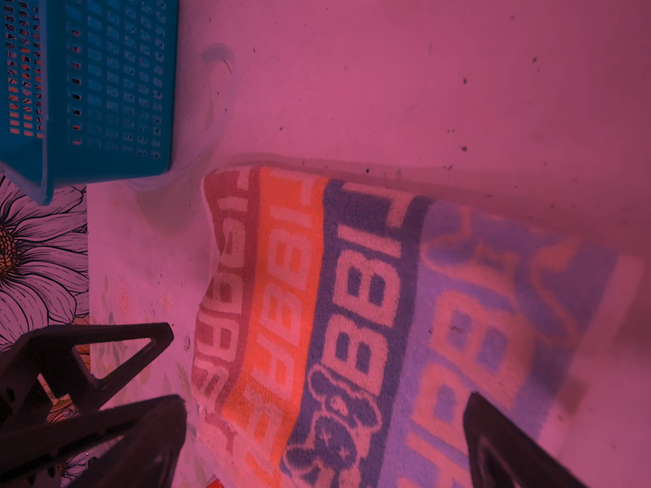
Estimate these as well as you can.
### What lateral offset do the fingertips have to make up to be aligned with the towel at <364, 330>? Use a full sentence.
The left-right offset of the towel at <364, 330> with respect to the end effector is 2.5 centimetres to the right.

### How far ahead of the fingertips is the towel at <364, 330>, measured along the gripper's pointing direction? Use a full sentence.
Along the gripper's pointing direction, the towel at <364, 330> lies ahead of the fingertips by 6.2 centimetres.

